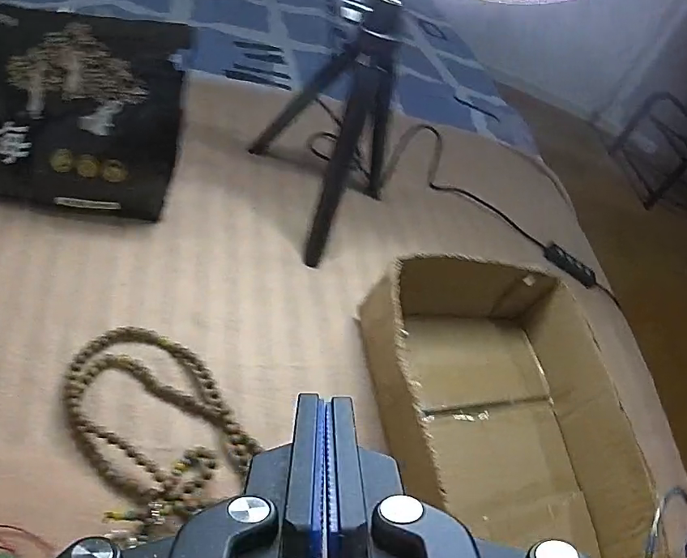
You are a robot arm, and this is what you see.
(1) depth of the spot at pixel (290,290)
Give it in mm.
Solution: 358 millimeters, roughly.
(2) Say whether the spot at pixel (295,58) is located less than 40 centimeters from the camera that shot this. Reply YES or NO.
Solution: NO
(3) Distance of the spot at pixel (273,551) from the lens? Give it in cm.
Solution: That's 7.4 centimeters.
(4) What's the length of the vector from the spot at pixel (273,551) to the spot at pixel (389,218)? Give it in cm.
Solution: 39.6 centimeters or so.
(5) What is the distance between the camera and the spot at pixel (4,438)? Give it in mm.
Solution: Looks like 216 millimeters.
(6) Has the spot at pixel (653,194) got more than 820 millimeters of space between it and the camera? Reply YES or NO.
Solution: YES
